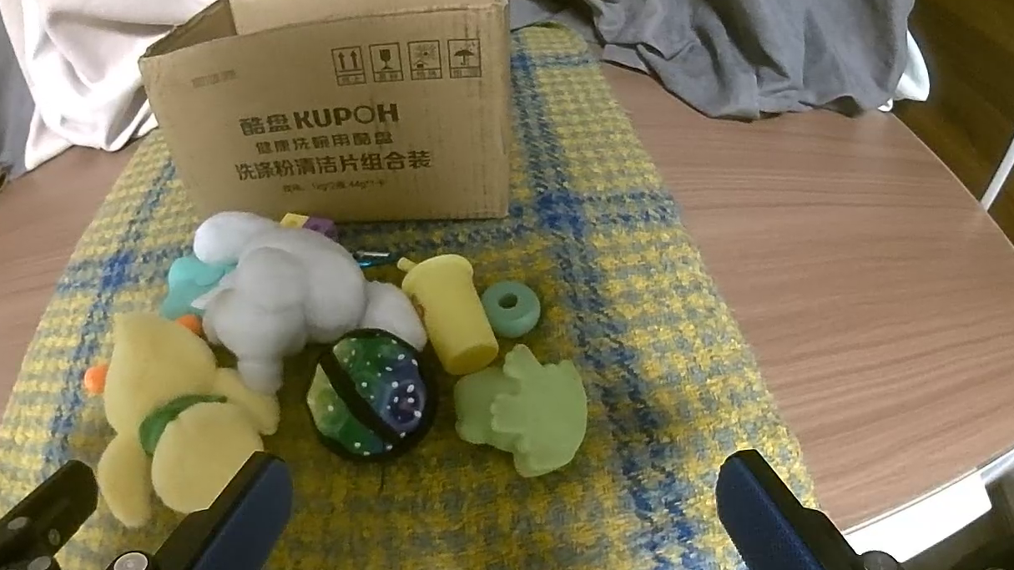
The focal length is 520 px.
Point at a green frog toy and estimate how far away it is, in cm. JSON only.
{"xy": [526, 417], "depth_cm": 21.8}
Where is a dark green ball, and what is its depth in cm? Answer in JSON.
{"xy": [370, 394], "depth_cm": 20.5}
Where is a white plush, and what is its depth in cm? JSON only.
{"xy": [287, 292], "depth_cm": 23.8}
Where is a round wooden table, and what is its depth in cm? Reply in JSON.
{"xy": [870, 285], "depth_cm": 31.2}
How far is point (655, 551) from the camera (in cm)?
20.5
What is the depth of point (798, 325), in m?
0.291
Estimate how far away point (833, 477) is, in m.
0.225
